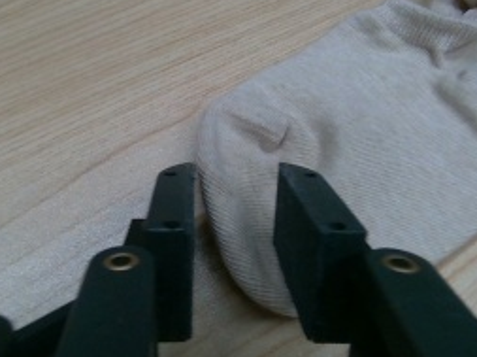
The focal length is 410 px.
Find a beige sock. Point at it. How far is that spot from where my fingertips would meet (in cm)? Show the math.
Where the fingertips would meet: at (233, 199), depth ≈ 11.2 cm
Beige sock: at (432, 104), depth ≈ 13.8 cm
Forward = object depth − fingertip depth = 13.8 − 11.2 = 2.6 cm
Right of the fingertips ≈ 7.0 cm
Down from the fingertips ≈ -3.0 cm
Straight-line distance = √(forward² + right² + down²) = √(2.6² + 7.0² + (-3.0)²) = 8.0 cm
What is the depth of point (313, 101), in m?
0.122
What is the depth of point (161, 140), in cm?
12.5
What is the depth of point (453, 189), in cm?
12.1
